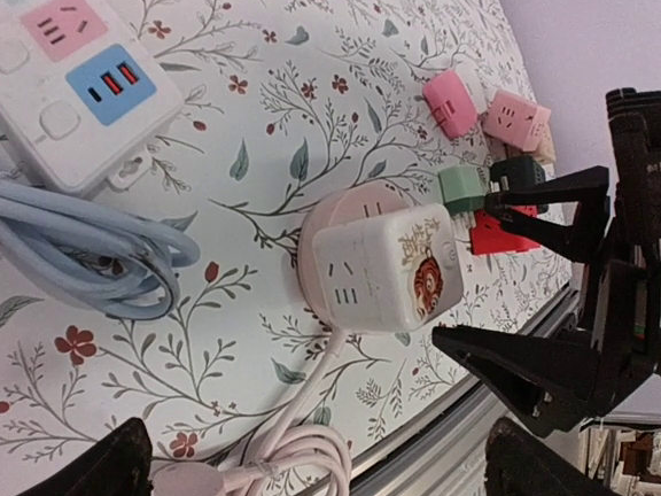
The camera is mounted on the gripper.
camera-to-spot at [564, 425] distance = 139 millimetres
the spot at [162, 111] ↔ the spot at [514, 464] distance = 193 millimetres
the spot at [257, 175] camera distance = 233 millimetres
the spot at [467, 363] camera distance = 173 millimetres
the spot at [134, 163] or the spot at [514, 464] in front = The spot at [514, 464]
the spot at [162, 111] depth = 166 millimetres
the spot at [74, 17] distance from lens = 137 millimetres
